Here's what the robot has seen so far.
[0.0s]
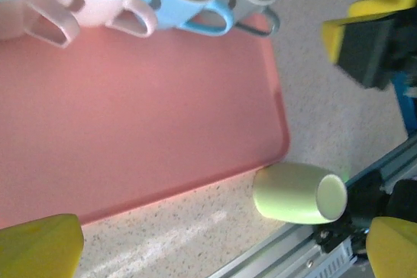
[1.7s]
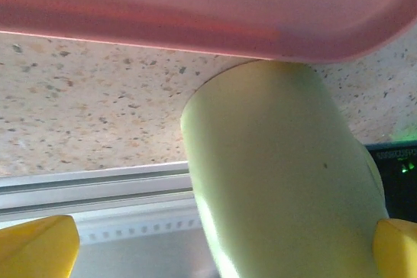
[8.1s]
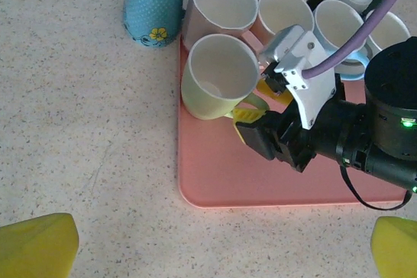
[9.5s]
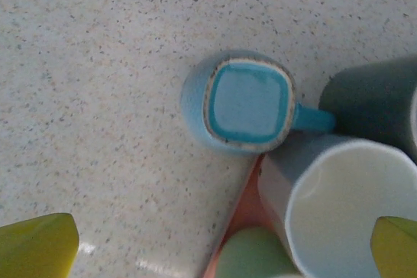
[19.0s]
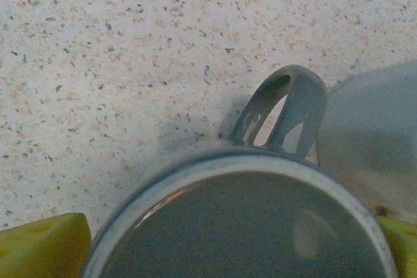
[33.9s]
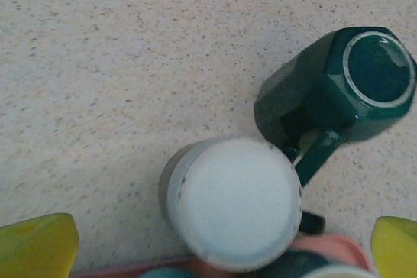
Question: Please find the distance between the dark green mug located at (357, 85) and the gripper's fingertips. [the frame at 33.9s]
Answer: About 11.9 centimetres.

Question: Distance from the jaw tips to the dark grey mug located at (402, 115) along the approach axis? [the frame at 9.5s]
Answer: About 7.9 centimetres.

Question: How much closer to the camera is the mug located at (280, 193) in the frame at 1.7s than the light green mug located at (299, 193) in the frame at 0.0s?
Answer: 25.4 centimetres.

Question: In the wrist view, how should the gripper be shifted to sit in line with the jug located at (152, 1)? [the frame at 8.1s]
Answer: Left: 8.6 centimetres; up: 4.1 centimetres.

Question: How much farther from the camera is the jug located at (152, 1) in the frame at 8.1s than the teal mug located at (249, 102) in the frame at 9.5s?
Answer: 19.2 centimetres.

